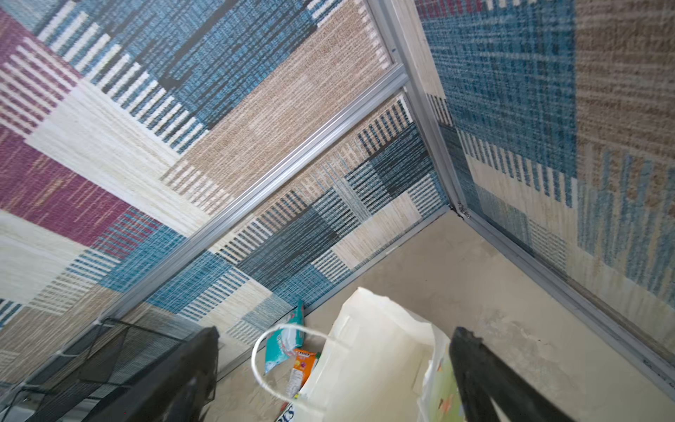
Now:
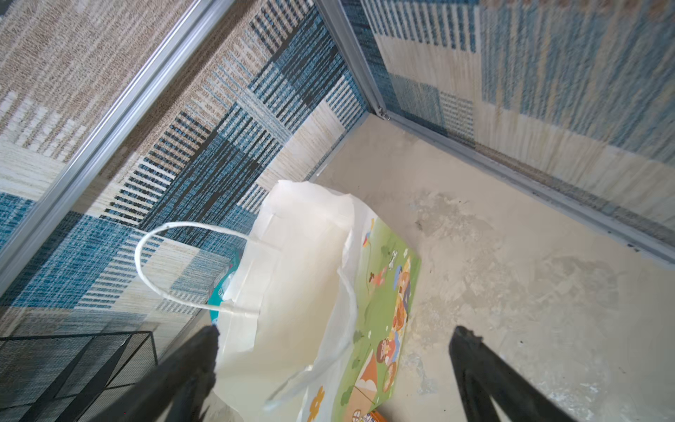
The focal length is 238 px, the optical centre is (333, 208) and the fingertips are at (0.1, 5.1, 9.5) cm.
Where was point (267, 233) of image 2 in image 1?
[342, 332]
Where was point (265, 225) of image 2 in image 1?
[342, 325]
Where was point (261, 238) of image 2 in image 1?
[337, 337]
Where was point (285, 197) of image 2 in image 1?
[363, 302]
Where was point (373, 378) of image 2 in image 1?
out of view
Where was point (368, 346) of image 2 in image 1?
out of view
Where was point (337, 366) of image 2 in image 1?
out of view
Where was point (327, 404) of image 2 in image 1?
out of view
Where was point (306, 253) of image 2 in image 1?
[368, 355]
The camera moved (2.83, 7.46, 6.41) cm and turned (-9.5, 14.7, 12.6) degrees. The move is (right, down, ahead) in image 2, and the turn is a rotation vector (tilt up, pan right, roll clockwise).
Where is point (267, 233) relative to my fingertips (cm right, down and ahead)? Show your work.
Match in image 1: (342, 332)
Lens distortion: small, but non-square pixels can throw off triangulation
Depth by eye ≈ 27.9 cm
Right of the camera ≈ -7.8 cm
Down from the camera ≈ 2.7 cm
From the fingertips = (right, down, depth) - fingertips = (-7.8, 2.7, 27.9) - (0.1, 5.1, 9.5) = (-7.9, -2.4, 18.4) cm
Is that point where the fingertips would close? no
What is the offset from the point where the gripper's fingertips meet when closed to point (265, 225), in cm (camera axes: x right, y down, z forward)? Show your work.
Match in image 1: (342, 325)
Lens distortion: small, but non-square pixels can throw off triangulation
Depth by eye ≈ 27.8 cm
Right of the camera ≈ -8.0 cm
Down from the camera ≈ 1.8 cm
From the fingertips = (right, down, depth) - fingertips = (-8.0, 1.8, 27.8) - (0.1, 5.1, 9.5) = (-8.1, -3.3, 18.3) cm
Is that point where the fingertips would close? no
